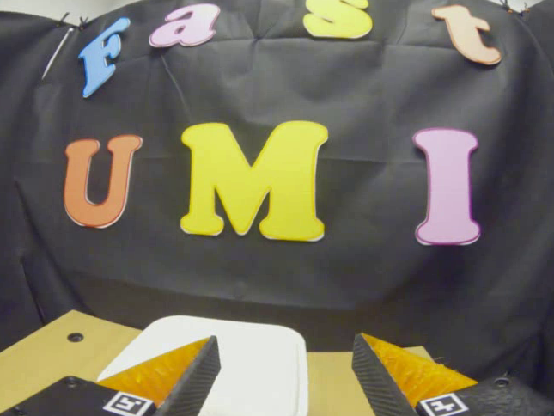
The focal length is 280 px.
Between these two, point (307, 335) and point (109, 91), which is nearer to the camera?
point (307, 335)

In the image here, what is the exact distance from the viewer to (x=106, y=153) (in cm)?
68.0

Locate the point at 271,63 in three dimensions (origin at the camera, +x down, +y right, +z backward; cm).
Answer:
(-43.2, -1.7, -62.6)

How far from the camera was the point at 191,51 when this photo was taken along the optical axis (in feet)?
2.135

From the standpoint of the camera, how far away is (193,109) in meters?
0.649

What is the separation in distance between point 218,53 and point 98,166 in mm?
505

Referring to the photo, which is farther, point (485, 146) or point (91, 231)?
point (91, 231)

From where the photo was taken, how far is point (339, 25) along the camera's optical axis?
591 millimetres

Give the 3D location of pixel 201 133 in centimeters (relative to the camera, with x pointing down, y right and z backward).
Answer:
(-21.1, -18.9, -64.2)

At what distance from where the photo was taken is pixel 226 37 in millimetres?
645

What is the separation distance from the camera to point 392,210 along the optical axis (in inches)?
22.35

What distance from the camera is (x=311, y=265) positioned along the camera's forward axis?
1.984 ft

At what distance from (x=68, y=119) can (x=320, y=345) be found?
1.139 metres

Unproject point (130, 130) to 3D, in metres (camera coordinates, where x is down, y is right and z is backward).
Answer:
(-0.257, -0.421, -0.673)

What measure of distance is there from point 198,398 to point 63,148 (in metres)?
0.974

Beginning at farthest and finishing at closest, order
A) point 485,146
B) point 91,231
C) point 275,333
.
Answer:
1. point 91,231
2. point 485,146
3. point 275,333

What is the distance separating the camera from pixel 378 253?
0.575m

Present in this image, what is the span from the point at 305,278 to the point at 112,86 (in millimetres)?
876

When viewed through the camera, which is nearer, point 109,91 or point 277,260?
point 277,260

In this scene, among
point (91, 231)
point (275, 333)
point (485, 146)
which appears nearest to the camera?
point (275, 333)

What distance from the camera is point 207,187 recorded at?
0.638 m

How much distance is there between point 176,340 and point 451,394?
0.328 metres

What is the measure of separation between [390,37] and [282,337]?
0.830 metres
